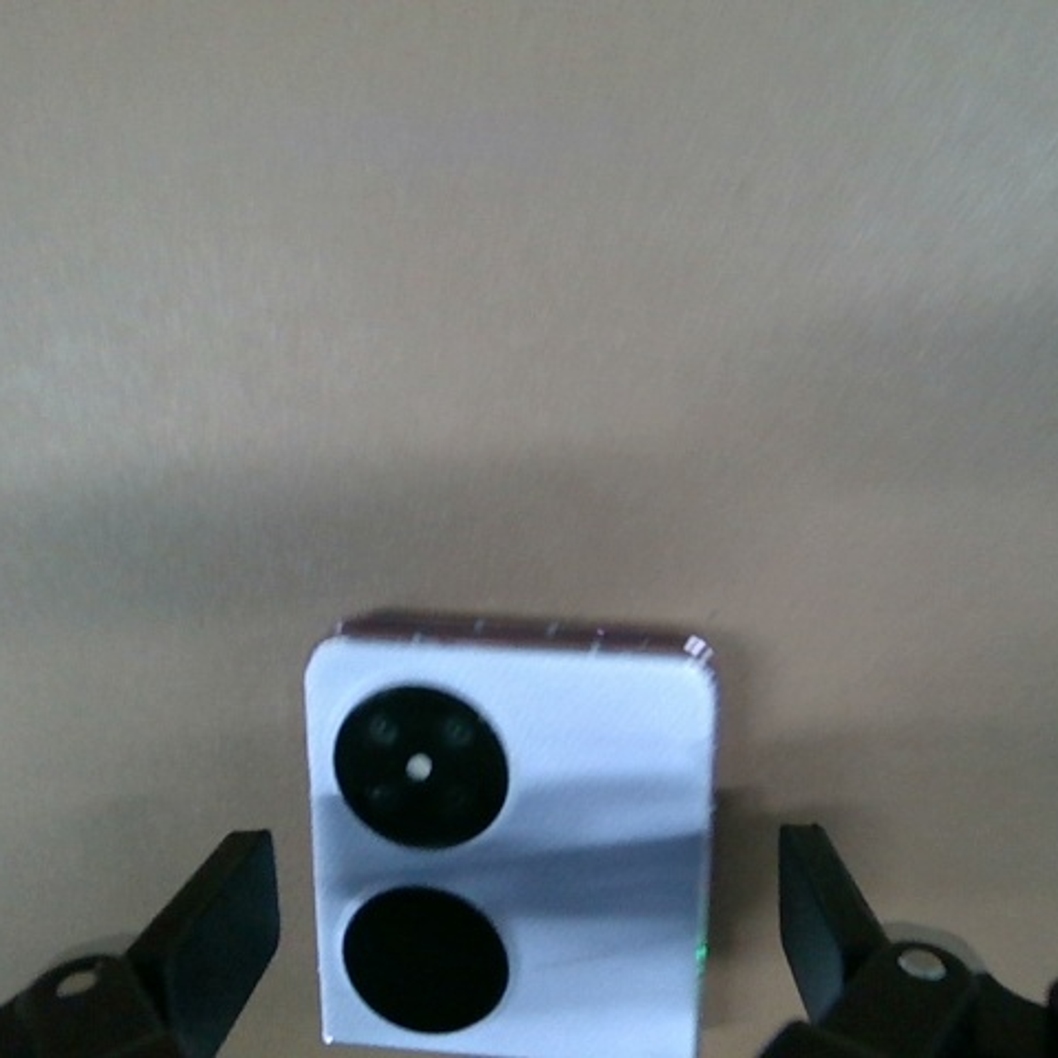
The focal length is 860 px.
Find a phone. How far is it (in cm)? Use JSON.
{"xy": [514, 770], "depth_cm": 15.3}
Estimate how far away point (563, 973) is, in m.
0.16
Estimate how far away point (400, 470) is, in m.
0.16
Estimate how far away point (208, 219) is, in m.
0.15
